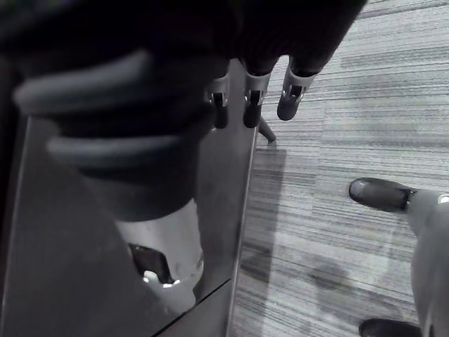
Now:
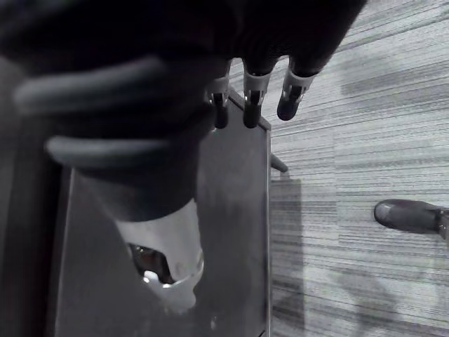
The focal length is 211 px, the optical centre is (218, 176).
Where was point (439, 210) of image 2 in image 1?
[409, 190]
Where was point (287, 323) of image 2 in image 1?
[253, 281]
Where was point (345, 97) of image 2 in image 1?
[344, 70]
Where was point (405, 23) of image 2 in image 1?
[416, 1]
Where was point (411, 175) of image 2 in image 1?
[390, 156]
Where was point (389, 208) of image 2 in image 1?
[363, 185]
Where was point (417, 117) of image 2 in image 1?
[408, 100]
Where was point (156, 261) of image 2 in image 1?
on the gripper
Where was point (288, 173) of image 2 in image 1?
[275, 142]
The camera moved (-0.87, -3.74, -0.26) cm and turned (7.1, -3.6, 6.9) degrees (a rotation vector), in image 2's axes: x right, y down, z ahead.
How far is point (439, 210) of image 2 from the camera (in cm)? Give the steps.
Match in image 1: (409, 190)
Lens distortion: too large to triangulate
Depth ~ 44.0 cm
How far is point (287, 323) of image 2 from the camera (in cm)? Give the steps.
Match in image 1: (253, 281)
Lens distortion: small
Without the rotation = (253, 281) rotated by (-7.1, 3.6, -6.9) degrees = (285, 311)
Parallax in y = 311 - 323 = -12 px
Pixels from centre = 311 - 176 = 135 px
Depth = (focal length * move down - pixels from centre * move ahead) / parallax = (211 * (-3.74) - 135 * (-0.26)) / (-12) = (-789.14 - (-35.1)) / (-12) = -754.04 / (-12) = 62.8 cm
